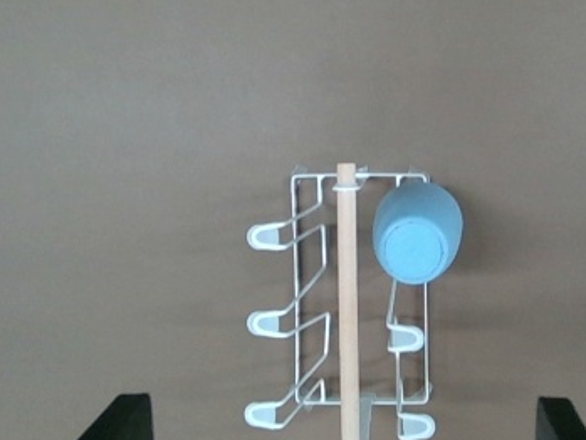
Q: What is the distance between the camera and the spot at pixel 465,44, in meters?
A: 0.612 m
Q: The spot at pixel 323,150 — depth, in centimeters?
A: 64.5 cm
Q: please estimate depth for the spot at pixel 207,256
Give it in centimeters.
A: 67.5 cm
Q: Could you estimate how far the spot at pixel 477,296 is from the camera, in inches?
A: 25.0 in
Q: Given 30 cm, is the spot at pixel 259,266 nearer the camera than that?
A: no
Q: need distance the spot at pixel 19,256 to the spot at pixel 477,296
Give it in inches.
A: 18.4 in
